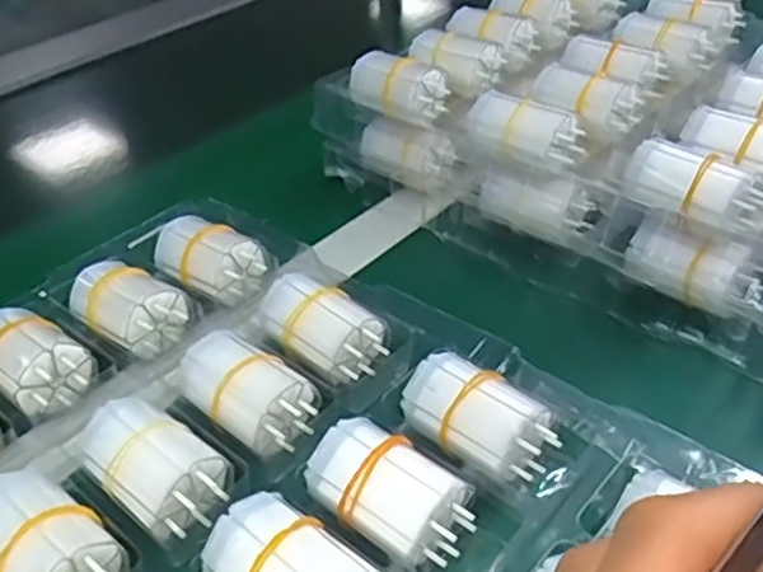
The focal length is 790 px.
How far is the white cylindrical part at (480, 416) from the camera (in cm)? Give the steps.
Edge pixels: (409, 379), (544, 471)
True size ≈ 7.0 cm
Size in the image = √((544 − 409)² + (471 − 379)²) = 163 px
Distance = focal length × true size / size in the image = 790 × 7.0 / 163 = 33.9 cm
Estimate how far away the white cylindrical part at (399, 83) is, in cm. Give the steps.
Edge pixels: (350, 70), (446, 101)
True size ≈ 6.3 cm
Size in the image = √((446 − 350)² + (101 − 70)²) = 101 px
Distance = focal length × true size / size in the image = 790 × 6.3 / 101 = 49.3 cm
